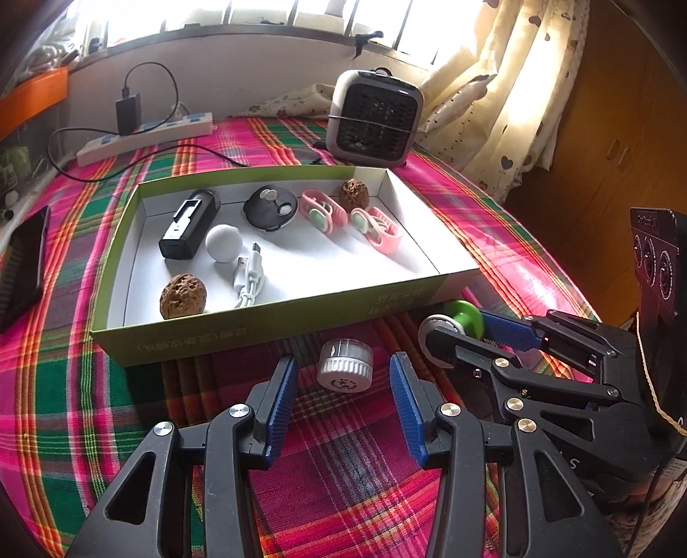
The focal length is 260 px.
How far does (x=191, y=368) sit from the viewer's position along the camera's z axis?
120mm

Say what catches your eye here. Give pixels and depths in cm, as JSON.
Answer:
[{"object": "small grey heater", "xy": [374, 118], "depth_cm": 28.3}, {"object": "curtain", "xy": [507, 99], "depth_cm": 50.8}, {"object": "green box", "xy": [258, 333], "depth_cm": 12.8}, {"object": "small knurled cap", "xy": [346, 365], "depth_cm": 11.6}, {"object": "power strip", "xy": [146, 137], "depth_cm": 27.5}]

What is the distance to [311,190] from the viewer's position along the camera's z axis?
8.68 inches

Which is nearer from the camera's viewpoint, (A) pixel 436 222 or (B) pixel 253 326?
(B) pixel 253 326

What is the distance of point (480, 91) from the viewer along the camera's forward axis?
0.426 meters

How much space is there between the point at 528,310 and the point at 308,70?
610 millimetres

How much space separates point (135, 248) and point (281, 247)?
0.385ft

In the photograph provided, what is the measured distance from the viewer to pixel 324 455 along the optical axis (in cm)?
10.9

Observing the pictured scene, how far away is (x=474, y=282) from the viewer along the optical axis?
0.729 feet

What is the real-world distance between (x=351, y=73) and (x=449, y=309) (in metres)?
0.302

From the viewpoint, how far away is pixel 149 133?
0.896 ft

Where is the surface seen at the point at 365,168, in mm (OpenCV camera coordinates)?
(22, -122, 241)

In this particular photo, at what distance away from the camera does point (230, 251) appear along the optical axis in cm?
16.1

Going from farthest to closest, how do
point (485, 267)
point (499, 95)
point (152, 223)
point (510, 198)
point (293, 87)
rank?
point (510, 198) → point (499, 95) → point (293, 87) → point (485, 267) → point (152, 223)

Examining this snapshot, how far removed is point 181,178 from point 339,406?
0.204m

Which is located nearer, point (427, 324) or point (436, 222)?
point (427, 324)

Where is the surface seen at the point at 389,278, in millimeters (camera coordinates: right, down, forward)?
(35, -10, 195)

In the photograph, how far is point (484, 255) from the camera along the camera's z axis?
25.8cm
